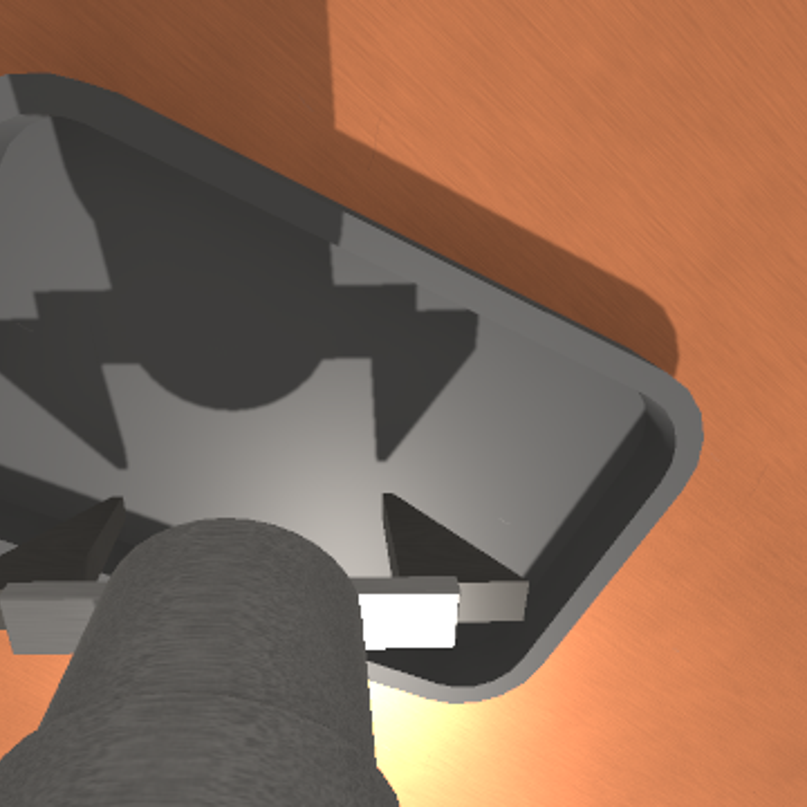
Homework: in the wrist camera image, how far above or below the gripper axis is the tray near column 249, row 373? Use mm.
38 millimetres up
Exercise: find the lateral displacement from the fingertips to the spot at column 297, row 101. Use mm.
15 millimetres to the right
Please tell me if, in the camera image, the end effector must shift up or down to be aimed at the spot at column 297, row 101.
up
